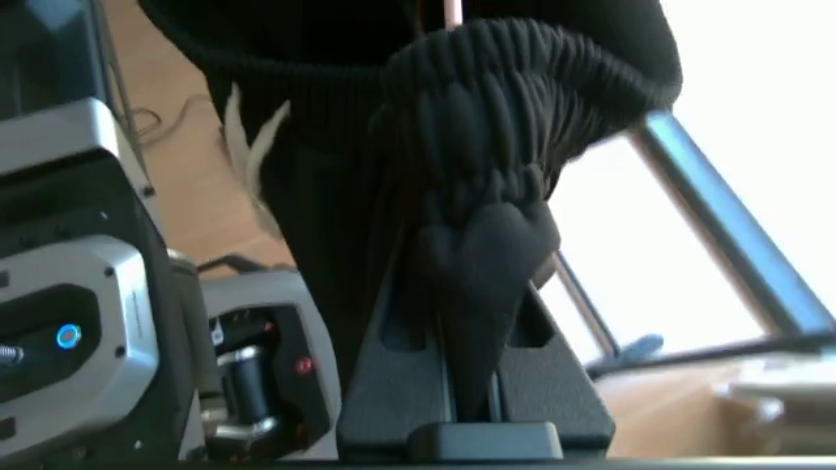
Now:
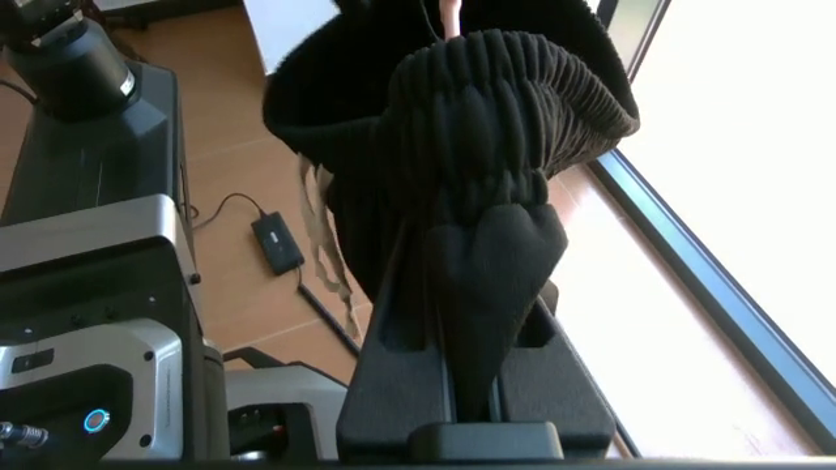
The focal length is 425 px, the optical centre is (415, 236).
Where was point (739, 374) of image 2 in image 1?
[706, 253]
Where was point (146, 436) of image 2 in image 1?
[120, 348]
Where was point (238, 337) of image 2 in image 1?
[220, 244]
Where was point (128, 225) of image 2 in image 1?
[61, 136]
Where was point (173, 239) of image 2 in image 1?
[115, 150]
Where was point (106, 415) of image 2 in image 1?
[77, 331]
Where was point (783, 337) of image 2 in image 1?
[751, 217]
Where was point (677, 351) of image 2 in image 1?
[650, 236]
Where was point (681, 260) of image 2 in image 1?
[662, 146]
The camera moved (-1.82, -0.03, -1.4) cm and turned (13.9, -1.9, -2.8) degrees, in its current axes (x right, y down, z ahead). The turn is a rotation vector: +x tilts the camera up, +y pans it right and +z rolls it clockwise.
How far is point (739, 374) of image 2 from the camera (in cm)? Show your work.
In image 1: (706, 253)
Lens distortion: small
Corrected for the turn = (706, 253) rotated by (-13.9, 1.9, 2.8) degrees = (737, 377)
Disparity in y = 377 - 374 = 3 px, too small to triangulate
Estimated depth: about 105.7 cm
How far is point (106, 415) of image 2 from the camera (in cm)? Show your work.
In image 1: (77, 331)
Lens distortion: small
Corrected for the turn = (77, 331) rotated by (-13.9, 1.9, 2.8) degrees = (66, 425)
Disparity in x = 66 - 106 = -40 px
Pixels from centre = 66 - 415 = -349 px
Depth = (focal length * move right - pixels from centre * move ahead) / disparity = (425 * (-1.82) - (-349) * (-1.4)) / (-40) = (-773.5 - 488.6) / (-40) = -1262.1 / (-40) = 31.6 cm
